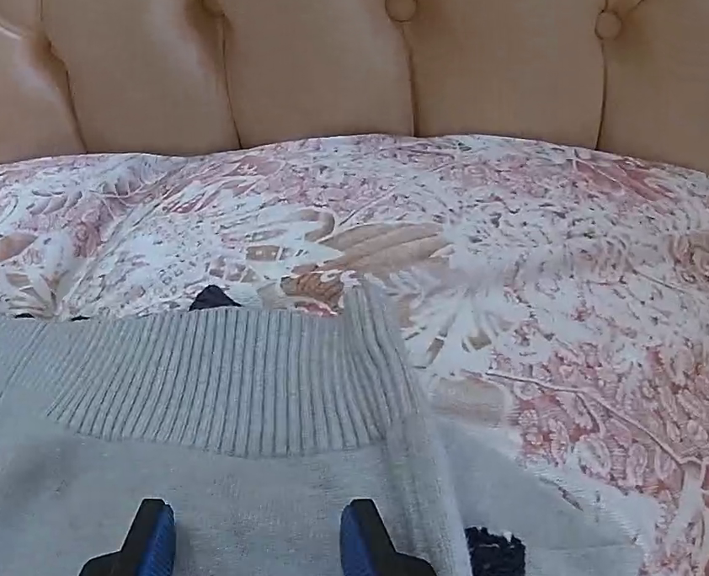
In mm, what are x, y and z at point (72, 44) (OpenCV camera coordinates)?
(-192, -190, 313)

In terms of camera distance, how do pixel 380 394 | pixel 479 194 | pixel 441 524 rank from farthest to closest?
pixel 479 194 > pixel 380 394 > pixel 441 524

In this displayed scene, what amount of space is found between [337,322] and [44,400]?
3.98 inches

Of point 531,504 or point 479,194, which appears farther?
point 479,194

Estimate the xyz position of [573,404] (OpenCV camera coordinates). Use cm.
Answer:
(7.0, 3.3, 15.2)

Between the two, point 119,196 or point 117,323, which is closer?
point 117,323

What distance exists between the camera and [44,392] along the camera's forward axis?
15.1 cm

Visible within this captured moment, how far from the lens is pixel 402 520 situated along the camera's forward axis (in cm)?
11.2

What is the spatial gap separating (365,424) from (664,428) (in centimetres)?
10.2

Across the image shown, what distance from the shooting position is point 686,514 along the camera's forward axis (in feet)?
0.400

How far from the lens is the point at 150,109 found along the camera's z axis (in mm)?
352

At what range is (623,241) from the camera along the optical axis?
22.0cm

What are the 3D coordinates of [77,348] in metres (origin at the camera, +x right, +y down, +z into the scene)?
(-0.097, 0.019, 0.164)

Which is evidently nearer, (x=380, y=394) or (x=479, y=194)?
(x=380, y=394)

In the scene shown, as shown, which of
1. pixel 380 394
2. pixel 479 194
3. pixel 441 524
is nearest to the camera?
pixel 441 524

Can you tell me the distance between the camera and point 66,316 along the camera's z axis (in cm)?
20.5

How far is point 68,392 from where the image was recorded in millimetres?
150

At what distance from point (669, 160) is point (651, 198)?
4.43 inches

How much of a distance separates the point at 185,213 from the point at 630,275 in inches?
8.34

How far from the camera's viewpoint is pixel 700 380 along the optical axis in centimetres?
16.0

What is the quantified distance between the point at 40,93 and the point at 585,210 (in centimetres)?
39.1

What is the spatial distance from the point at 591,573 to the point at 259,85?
0.333 meters

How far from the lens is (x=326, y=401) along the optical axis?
0.466 ft
